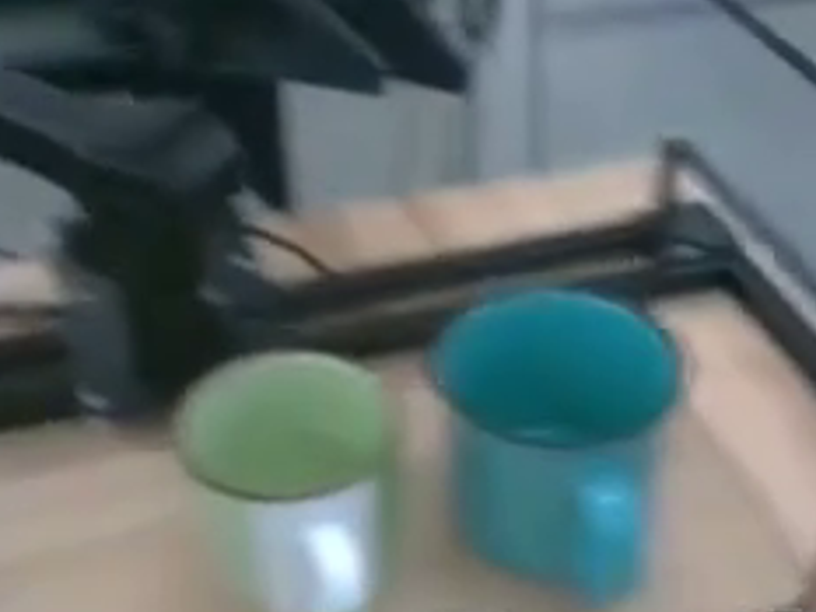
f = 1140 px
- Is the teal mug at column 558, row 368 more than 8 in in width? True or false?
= False
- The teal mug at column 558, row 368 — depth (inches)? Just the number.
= 21.5
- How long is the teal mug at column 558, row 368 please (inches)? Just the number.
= 5.2
